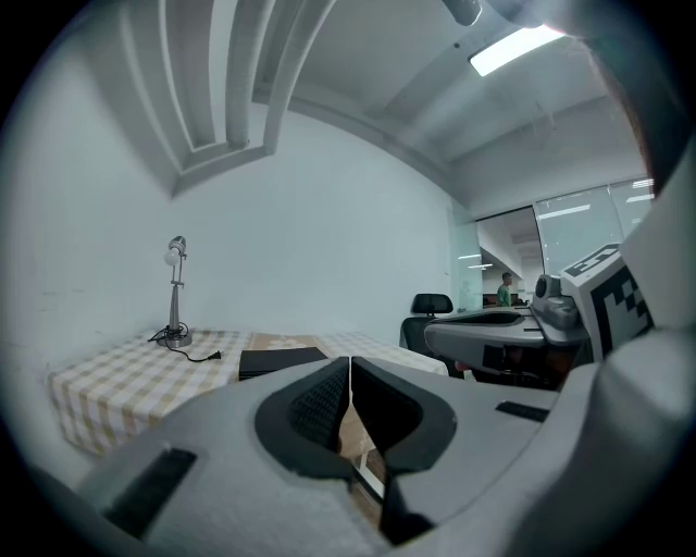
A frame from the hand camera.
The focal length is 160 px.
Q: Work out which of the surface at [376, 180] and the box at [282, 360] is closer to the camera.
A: box at [282, 360]
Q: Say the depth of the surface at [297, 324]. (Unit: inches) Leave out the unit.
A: 34.9
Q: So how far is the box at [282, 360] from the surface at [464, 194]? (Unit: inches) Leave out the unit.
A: 125.1
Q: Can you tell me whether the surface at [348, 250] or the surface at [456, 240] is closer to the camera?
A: surface at [348, 250]
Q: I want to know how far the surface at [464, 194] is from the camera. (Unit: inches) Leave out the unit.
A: 85.8
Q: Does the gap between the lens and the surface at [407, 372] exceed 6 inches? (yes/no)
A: no
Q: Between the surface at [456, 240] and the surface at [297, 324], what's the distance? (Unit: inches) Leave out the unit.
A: 78.9
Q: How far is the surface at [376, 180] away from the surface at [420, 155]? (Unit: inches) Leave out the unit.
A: 52.4
